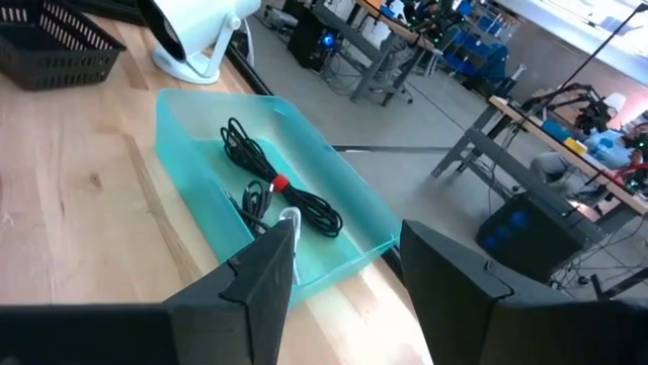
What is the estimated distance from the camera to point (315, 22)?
3.263m

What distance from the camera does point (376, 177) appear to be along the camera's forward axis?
243.5 centimetres

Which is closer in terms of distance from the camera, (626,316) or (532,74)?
(626,316)

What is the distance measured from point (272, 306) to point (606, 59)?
5.390 m

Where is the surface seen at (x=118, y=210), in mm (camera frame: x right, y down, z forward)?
(-178, 26, 287)

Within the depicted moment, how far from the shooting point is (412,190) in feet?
8.476

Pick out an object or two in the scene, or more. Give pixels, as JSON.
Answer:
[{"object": "black cable", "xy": [295, 198]}]

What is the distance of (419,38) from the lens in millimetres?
3245

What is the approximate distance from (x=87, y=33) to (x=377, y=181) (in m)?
2.126

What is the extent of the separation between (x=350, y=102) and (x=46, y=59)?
3.072 m

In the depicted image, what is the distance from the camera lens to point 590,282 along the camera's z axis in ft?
8.394

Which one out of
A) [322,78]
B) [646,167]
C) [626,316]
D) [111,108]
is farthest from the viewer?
[322,78]

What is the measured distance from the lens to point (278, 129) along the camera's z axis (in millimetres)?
479

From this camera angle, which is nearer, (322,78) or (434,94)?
(322,78)

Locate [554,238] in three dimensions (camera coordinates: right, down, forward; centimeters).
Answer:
(148.6, 37.4, 209.0)

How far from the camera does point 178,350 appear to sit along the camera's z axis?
0.114 feet

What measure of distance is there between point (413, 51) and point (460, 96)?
2035 mm

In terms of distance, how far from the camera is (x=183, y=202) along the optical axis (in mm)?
327
